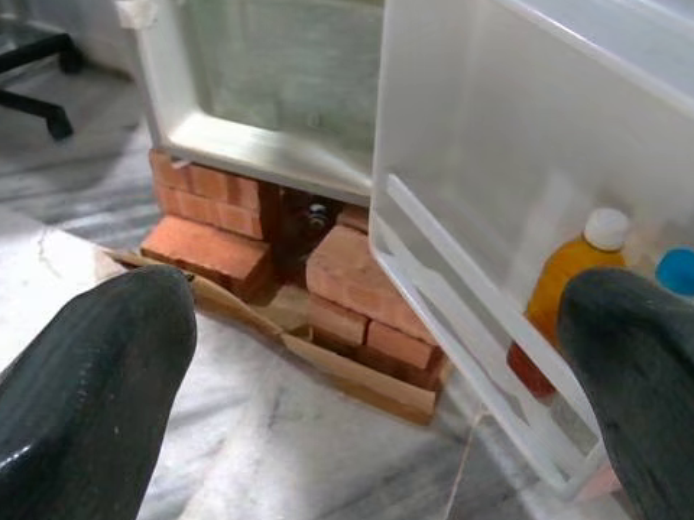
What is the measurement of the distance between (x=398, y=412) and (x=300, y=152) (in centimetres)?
40.7

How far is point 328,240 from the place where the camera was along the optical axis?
0.83 m

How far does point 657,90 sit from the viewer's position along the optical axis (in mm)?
332

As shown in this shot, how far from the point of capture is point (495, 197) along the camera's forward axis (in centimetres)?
57.3

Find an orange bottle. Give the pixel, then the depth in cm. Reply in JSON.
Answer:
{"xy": [548, 288], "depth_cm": 48.7}

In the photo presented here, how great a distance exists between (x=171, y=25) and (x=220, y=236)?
1.124 feet

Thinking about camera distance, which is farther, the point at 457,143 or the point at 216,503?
the point at 216,503

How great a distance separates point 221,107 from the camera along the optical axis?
922 mm

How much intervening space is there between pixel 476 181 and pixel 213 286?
1.555ft

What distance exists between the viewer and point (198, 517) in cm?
75.6

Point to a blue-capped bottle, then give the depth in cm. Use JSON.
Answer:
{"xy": [683, 273], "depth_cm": 40.5}

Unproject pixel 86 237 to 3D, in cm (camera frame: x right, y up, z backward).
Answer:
(-48.3, 4.1, -108.9)

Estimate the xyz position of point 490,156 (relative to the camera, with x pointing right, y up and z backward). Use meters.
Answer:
(0.136, 0.098, -0.558)

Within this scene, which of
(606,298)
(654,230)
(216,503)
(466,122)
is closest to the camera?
(606,298)

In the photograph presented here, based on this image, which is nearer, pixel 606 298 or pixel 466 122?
pixel 606 298

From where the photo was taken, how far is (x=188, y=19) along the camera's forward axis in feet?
2.72

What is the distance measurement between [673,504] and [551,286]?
0.43m

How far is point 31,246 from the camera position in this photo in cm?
107.1

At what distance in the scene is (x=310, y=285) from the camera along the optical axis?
2.723 ft
